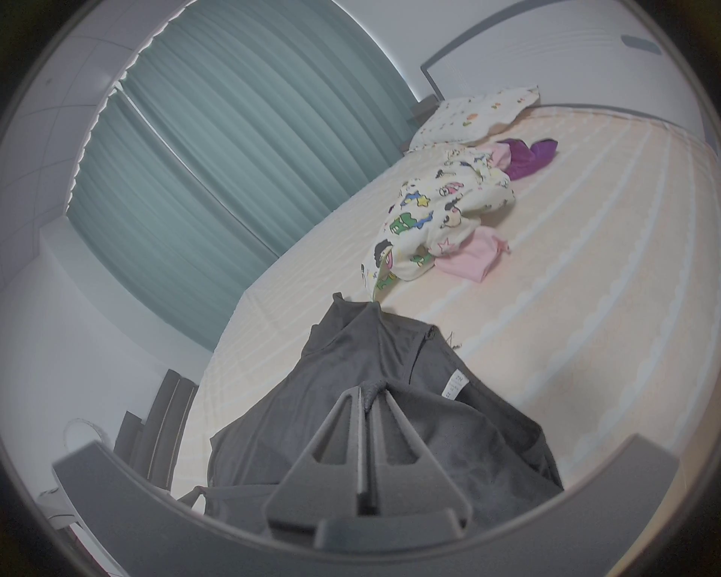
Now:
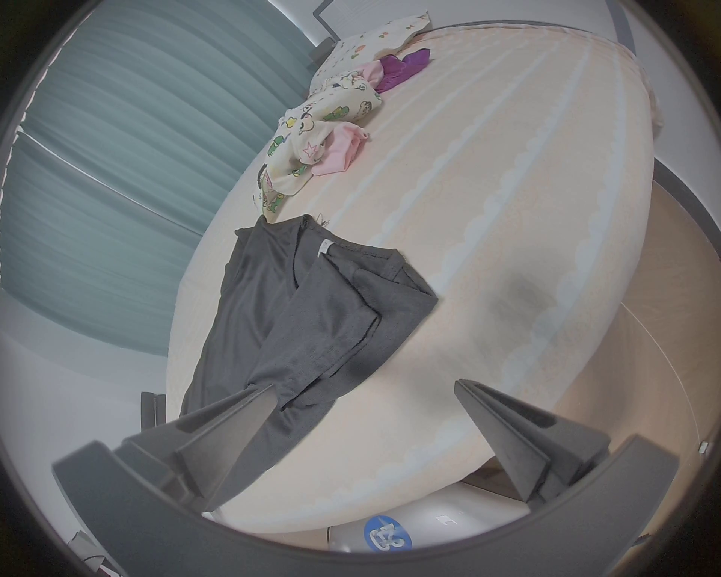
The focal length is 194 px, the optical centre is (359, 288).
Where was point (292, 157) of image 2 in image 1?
[421, 244]
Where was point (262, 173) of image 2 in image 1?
[383, 251]
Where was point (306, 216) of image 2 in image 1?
[433, 327]
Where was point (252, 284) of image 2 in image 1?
[349, 371]
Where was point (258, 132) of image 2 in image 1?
[353, 176]
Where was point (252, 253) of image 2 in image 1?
[354, 335]
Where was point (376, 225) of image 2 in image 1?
[519, 379]
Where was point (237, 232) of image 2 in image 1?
[334, 296]
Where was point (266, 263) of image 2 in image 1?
[370, 355]
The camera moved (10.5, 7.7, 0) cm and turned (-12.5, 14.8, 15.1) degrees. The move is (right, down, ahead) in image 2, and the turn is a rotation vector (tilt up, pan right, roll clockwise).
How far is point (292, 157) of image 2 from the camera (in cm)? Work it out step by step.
In image 1: (421, 244)
Lens distortion: too large to triangulate
Estimated depth ≈ 27.6 cm
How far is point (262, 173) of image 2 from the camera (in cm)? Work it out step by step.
In image 1: (383, 251)
Lens distortion: too large to triangulate
Estimated depth ≈ 28.7 cm
